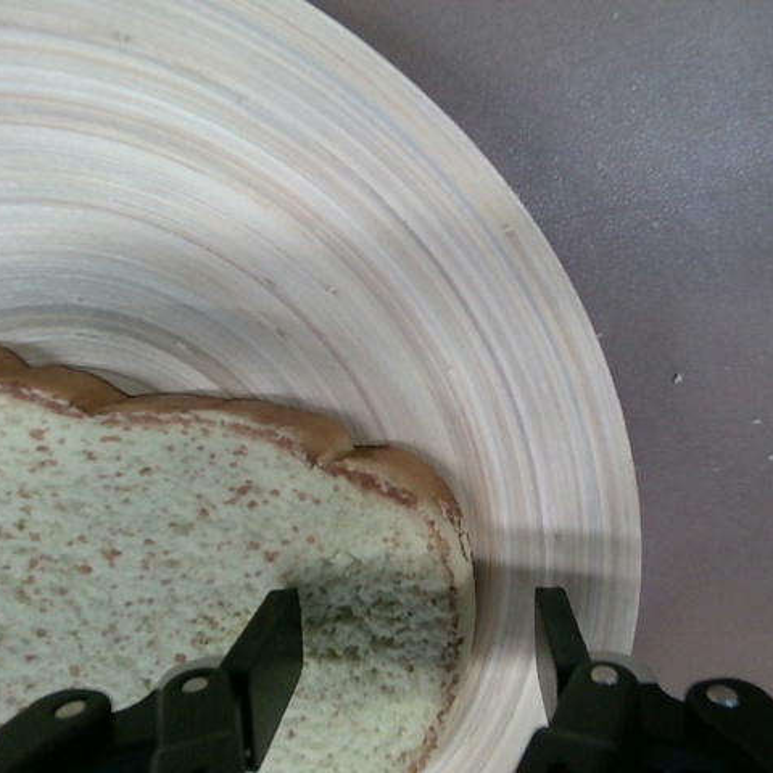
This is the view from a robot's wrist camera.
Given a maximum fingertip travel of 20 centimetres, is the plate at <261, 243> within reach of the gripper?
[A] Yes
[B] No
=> [A]
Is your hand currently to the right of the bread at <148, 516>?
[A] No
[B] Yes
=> [B]
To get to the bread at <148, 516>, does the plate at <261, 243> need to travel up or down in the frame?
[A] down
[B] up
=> [A]
